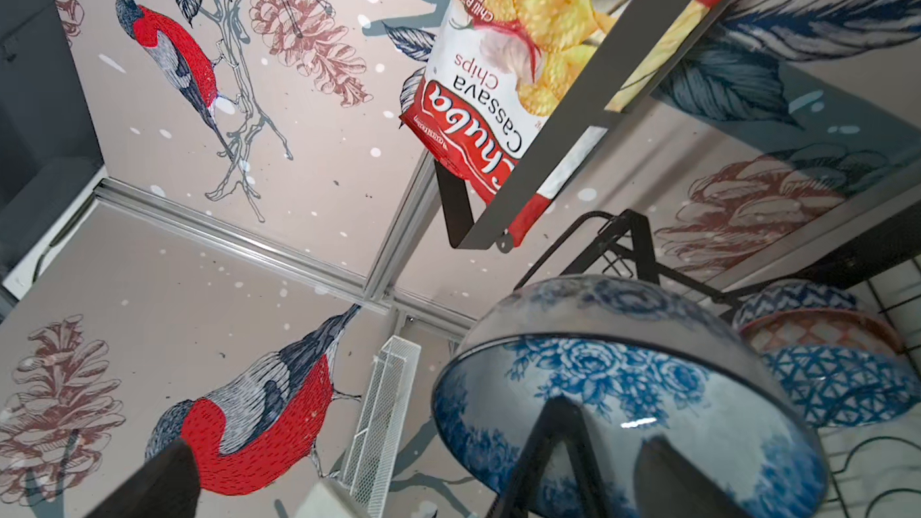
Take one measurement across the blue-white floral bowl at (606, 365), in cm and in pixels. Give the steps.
Real size ≈ 11.9 cm
Edges: (462, 345), (827, 482)
Apparent size = sqrt((827 - 462)^2 + (482 - 345)^2) = 390 px
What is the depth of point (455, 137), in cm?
43.1
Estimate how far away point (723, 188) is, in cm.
53.0
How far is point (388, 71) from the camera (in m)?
0.532
